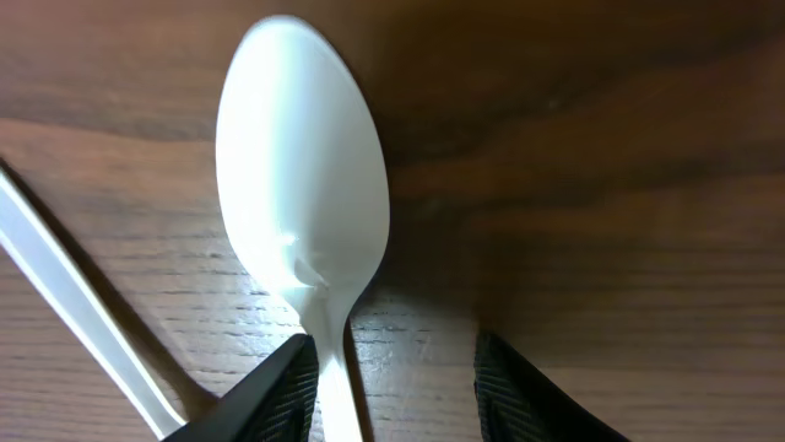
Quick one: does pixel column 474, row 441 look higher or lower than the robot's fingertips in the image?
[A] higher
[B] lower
B
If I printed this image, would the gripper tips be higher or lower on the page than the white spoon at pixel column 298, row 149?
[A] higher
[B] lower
B
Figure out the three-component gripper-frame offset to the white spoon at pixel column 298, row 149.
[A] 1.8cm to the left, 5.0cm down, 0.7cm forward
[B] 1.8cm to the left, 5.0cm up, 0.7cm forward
B
